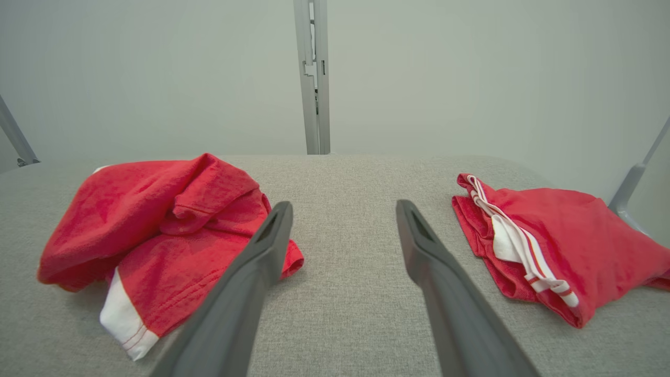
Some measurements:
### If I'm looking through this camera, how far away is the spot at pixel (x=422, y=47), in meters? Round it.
0.65

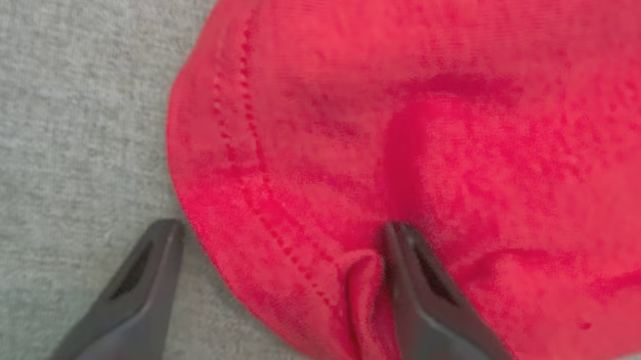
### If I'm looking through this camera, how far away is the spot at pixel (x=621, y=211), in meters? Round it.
0.12

